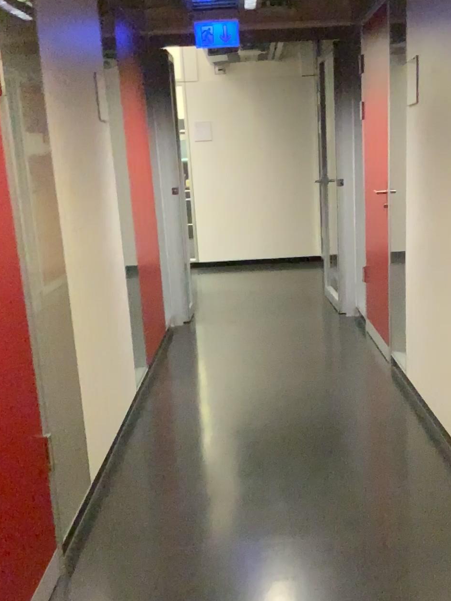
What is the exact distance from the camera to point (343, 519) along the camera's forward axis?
273 cm

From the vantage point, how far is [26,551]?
7.17ft

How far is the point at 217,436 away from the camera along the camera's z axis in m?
3.65

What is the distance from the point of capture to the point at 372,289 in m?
4.92

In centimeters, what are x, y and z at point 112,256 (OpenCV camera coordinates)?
(-56, -22, 388)

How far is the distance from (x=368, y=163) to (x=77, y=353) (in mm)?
2793

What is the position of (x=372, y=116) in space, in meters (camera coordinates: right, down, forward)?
(0.93, -1.17, 4.91)

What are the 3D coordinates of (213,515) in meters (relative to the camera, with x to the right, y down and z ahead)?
(-0.04, 0.80, 2.83)

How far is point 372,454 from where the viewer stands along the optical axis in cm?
328

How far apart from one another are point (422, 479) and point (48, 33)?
2.20 meters

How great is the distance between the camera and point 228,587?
7.65 ft

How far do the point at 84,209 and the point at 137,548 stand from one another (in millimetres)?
1435

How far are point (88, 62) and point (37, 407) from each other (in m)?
1.77

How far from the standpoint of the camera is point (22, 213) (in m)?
2.42

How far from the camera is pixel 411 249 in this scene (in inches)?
138

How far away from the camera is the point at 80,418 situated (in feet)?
9.48

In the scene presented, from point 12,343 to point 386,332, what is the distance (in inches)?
116
